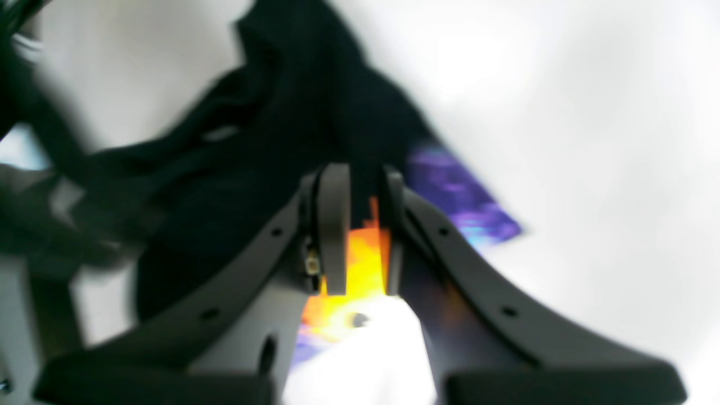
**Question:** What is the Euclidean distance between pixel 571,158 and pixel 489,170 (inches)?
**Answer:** I get 2.3 in.

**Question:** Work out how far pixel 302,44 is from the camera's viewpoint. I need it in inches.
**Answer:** Around 9.7 in.

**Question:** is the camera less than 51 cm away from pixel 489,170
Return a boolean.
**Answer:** True

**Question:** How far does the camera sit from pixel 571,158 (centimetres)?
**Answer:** It's roughly 22.5 cm from the lens.

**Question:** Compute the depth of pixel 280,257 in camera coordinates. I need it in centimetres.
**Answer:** It's 7.4 cm away.

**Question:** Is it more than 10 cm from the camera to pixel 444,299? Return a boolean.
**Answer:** False

